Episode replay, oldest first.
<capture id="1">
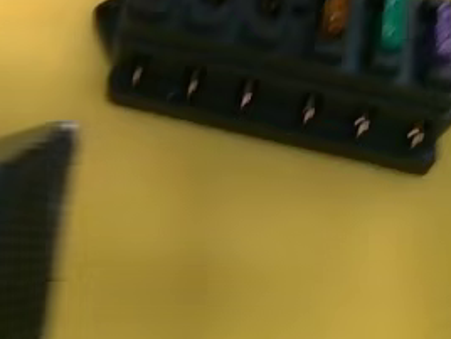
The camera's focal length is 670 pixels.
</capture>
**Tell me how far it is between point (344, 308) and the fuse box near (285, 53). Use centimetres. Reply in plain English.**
That's roughly 6.4 centimeters.

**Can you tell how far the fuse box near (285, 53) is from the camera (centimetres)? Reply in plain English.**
I'd say 16.6 centimeters.

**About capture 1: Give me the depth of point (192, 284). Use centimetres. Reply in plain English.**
16.1 centimeters from the camera.

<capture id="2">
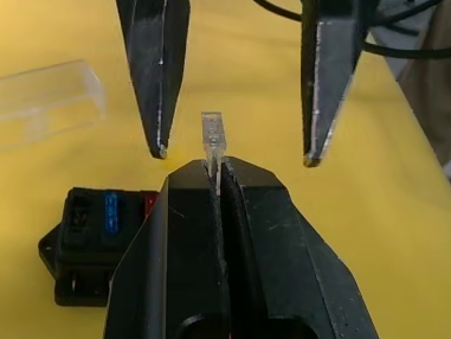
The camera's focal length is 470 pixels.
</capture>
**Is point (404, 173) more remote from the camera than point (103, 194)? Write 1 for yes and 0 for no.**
1

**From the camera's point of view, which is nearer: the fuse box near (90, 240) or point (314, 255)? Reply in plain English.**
That's point (314, 255).

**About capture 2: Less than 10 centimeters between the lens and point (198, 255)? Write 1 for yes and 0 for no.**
1

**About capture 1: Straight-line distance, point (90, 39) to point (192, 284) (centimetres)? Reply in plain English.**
My estimate is 8.0 centimeters.

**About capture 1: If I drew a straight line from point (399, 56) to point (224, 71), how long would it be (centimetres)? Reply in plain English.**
Around 4.5 centimeters, point to point.

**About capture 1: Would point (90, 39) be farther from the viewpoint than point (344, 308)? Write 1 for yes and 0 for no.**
1

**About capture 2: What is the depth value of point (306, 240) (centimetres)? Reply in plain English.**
Depth: 7.2 centimeters.

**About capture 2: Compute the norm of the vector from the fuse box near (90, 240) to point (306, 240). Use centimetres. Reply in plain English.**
roughly 14.2 centimeters

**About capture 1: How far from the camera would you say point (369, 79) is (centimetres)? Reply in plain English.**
16.6 centimeters or so.

